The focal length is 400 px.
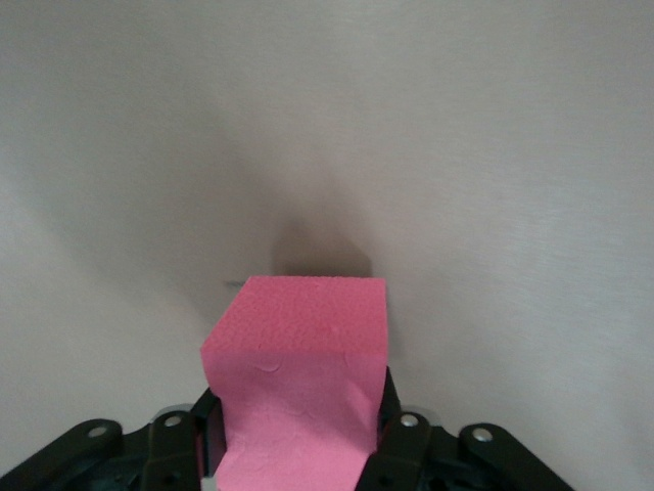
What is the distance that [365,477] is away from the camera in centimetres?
8.5

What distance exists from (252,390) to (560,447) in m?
0.167

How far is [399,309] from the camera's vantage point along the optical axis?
7.28 inches

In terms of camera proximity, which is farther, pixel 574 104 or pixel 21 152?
pixel 21 152

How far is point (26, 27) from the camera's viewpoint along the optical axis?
0.539 feet

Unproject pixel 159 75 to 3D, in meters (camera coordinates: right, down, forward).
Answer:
(-0.071, -0.073, 0.164)

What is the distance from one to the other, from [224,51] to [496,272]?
5.82 inches

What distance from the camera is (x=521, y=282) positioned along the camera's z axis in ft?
0.573

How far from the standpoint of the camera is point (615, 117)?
15.1 cm

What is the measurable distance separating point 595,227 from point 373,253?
0.306 feet

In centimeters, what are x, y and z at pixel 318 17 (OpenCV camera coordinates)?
(-0.5, -8.9, 15.2)

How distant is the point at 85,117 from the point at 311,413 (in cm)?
15.8

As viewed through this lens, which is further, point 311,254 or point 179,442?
point 311,254

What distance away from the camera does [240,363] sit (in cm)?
12.3

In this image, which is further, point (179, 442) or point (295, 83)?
point (295, 83)

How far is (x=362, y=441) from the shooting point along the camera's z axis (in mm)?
131

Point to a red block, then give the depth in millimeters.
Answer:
(297, 384), 125 millimeters

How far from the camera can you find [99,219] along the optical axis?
188mm
